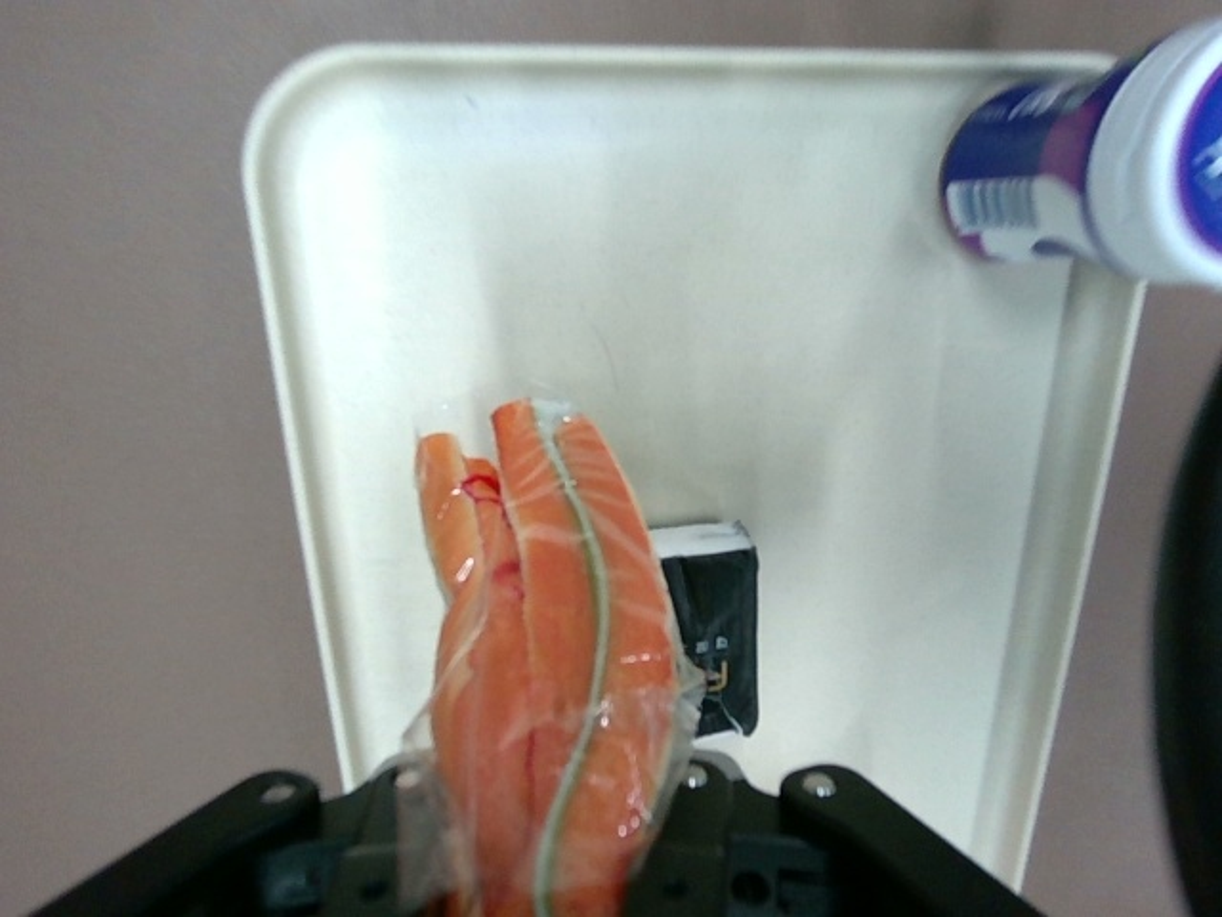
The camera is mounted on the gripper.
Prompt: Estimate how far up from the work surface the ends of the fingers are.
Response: 9.3 cm

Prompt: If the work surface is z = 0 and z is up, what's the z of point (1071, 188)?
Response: 5.8 cm

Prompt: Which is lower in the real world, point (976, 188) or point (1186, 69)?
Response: point (976, 188)

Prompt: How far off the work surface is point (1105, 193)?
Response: 7.0 cm

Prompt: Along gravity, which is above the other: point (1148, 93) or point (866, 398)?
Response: point (1148, 93)

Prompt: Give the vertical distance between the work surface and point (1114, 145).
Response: 7.2 cm

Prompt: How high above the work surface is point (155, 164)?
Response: 0.0 cm

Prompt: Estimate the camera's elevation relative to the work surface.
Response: 22.4 cm

